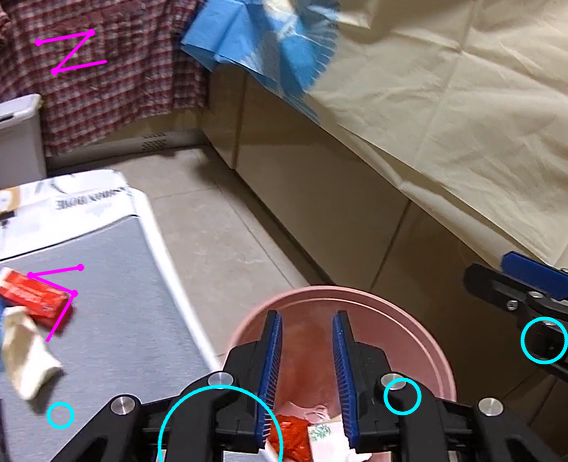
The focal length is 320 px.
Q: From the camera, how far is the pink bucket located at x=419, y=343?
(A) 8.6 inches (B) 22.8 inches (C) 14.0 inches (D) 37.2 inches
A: C
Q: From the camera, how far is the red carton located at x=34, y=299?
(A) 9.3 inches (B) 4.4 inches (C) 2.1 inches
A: A
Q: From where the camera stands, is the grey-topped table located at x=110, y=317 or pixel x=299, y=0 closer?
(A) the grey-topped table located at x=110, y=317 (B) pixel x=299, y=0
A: A
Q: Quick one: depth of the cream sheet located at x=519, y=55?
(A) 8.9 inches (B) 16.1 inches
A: A
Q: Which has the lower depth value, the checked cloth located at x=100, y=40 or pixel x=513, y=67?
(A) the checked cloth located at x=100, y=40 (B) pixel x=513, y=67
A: B
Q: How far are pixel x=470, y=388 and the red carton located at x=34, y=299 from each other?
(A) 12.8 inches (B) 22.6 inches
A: B
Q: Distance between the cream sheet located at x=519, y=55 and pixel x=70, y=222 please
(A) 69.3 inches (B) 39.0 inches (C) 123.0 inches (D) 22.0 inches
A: D
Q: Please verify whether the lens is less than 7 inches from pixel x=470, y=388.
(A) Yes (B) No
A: B
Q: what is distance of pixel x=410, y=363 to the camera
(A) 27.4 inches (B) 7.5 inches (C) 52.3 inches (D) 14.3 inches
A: D
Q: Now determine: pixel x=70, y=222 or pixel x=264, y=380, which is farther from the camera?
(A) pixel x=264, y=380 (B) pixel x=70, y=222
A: B
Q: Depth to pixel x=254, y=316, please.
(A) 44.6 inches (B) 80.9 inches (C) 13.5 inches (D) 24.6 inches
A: C
